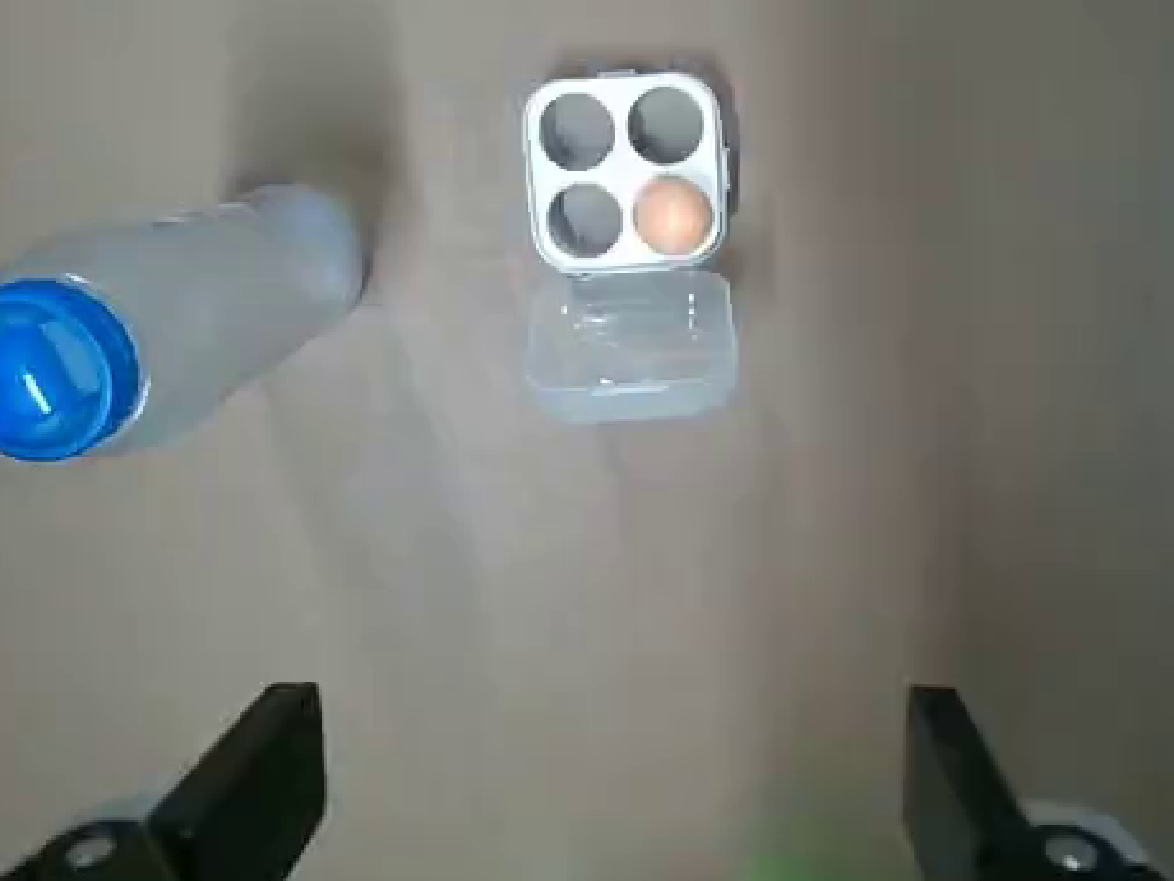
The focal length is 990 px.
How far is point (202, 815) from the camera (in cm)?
10.6
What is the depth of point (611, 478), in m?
0.60
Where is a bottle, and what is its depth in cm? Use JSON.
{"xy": [111, 338], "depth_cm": 34.3}
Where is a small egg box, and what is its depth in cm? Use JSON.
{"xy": [613, 134], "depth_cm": 51.8}
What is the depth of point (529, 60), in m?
0.54
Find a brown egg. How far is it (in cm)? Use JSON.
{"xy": [672, 210], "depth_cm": 50.8}
